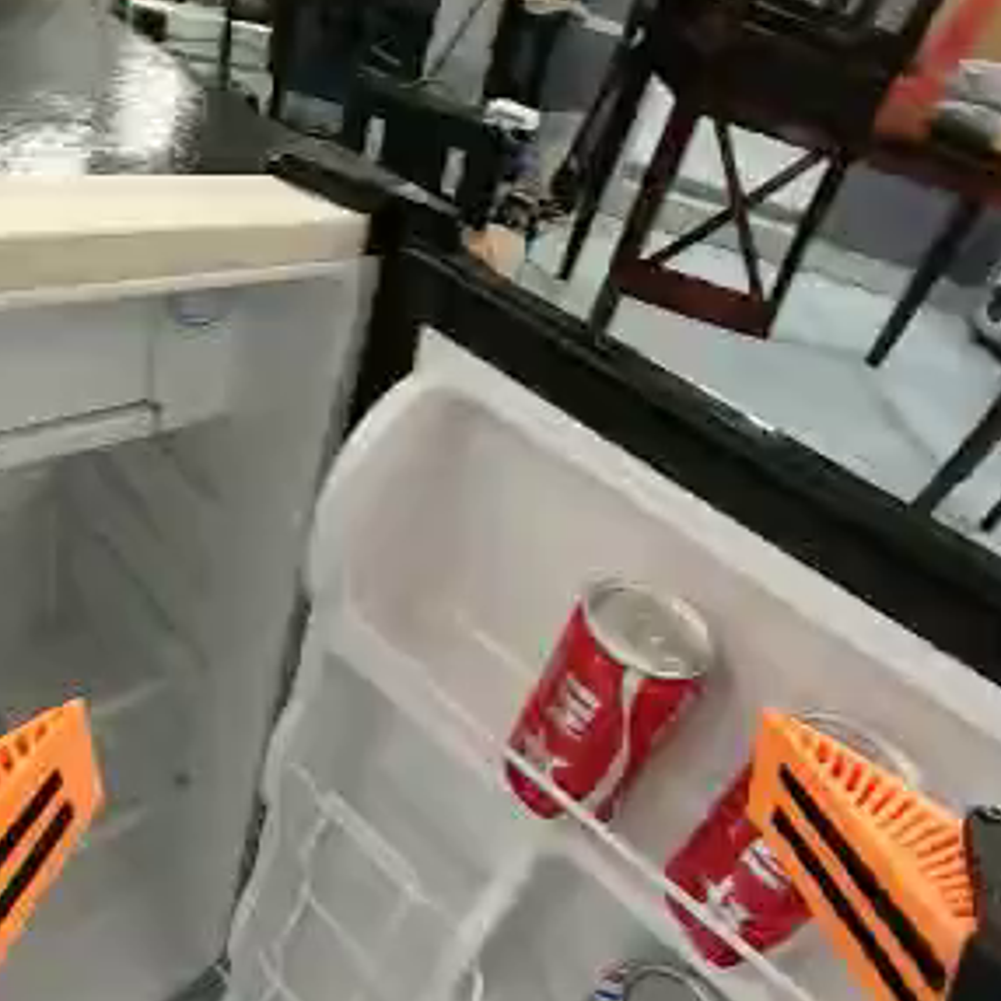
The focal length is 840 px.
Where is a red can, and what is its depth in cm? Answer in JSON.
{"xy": [628, 666], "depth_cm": 30.5}
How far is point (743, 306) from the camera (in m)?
2.04
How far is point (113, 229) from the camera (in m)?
0.30
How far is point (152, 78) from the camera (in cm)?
45.9
